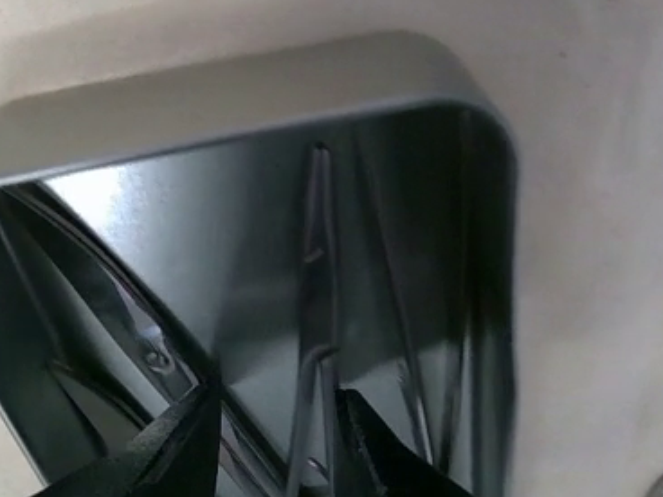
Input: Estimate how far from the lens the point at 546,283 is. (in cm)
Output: The camera is 14.6 centimetres from the point at 546,283.
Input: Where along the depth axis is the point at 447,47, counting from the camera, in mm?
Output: That's 117 millimetres.
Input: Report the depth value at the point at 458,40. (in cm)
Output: 11.7 centimetres from the camera.
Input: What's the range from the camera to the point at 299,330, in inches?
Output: Looks like 5.7 inches.
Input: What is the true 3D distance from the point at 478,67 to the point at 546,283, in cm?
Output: The distance is about 4.9 centimetres.
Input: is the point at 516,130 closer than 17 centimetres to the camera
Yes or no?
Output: Yes
